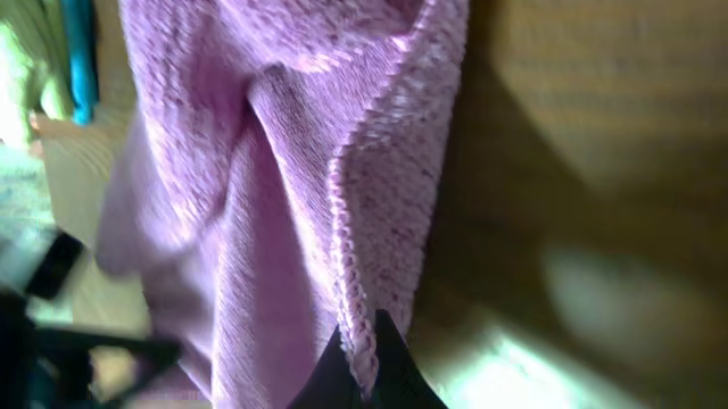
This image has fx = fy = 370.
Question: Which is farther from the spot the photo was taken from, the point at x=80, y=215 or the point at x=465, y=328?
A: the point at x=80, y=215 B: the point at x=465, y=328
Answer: A

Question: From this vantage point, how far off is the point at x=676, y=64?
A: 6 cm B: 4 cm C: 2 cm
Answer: A

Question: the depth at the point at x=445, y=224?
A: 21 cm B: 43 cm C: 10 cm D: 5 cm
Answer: C

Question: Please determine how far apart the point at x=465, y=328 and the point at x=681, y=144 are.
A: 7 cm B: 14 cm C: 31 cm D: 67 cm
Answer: A

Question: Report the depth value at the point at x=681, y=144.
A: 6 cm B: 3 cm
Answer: A

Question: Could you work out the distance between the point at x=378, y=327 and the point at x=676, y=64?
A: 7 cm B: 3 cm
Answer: A

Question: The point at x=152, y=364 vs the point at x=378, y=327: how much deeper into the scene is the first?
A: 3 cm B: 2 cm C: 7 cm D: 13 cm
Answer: D

